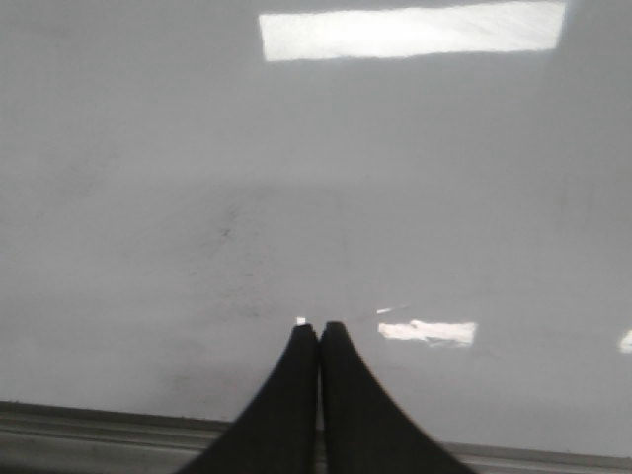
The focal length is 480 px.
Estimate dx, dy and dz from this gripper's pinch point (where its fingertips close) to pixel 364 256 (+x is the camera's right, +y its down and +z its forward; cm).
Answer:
(1.4, -2.2, 4.3)

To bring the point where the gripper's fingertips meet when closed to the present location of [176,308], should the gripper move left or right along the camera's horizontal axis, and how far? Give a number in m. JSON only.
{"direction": "left", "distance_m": 0.048}

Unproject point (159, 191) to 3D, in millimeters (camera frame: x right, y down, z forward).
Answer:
(-54, -12, 165)

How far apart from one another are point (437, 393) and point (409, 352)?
1.5cm

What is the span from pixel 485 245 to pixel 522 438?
6.1 cm

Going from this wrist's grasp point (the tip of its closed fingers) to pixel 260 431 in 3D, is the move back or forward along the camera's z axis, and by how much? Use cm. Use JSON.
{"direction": "back", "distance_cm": 4.6}

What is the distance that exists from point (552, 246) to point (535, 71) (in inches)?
2.30

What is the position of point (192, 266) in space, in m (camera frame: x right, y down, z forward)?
(-0.043, 0.013, 0.162)

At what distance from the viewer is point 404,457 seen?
0.063 m

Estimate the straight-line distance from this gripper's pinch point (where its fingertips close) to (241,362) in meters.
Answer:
0.051

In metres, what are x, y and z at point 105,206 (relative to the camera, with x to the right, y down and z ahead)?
(-0.073, -0.007, 0.165)

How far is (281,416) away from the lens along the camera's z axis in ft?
0.248

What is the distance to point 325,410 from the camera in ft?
0.272

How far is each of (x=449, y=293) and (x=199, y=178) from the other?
9.2cm

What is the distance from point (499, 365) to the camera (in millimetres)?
155

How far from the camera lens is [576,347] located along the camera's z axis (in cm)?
15.5

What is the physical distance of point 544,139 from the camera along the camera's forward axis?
0.161 meters

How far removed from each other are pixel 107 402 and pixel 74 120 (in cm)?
9.5

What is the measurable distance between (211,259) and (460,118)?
0.315ft

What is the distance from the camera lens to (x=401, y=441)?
6.7 cm

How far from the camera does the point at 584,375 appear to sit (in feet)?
0.504

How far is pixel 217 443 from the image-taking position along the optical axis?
0.069 metres
